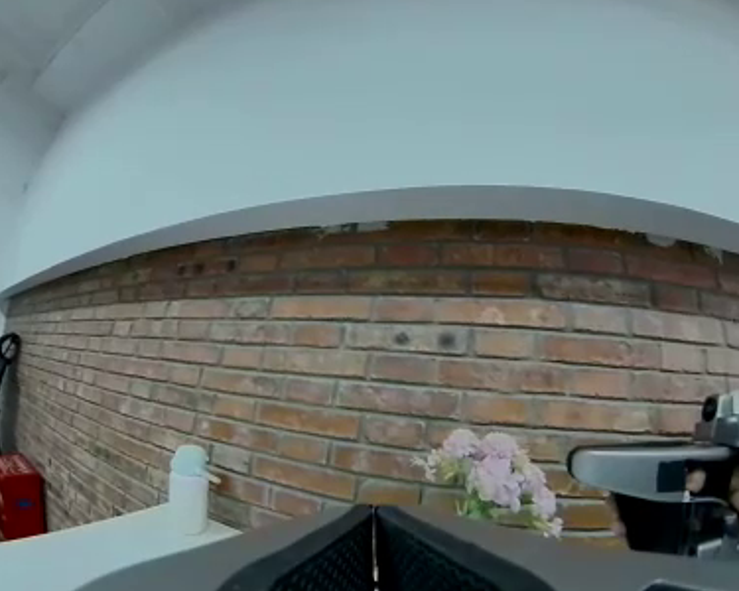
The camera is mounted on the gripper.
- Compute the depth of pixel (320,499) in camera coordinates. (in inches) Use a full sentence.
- The distance from the camera to pixel (320,499) is 18.8 inches.
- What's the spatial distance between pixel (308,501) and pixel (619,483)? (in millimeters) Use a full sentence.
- The actual distance between pixel (308,501) and pixel (619,483) is close to 540 millimeters.
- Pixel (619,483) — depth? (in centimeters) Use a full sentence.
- The z-distance from the camera to pixel (619,483) is 11.5 centimeters.
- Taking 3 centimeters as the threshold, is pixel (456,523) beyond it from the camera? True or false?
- True.
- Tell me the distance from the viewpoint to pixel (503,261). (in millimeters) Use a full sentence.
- Pixel (503,261) is at a depth of 553 millimeters.
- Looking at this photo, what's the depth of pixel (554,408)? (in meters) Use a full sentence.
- The z-distance from the camera to pixel (554,408) is 0.434 meters.
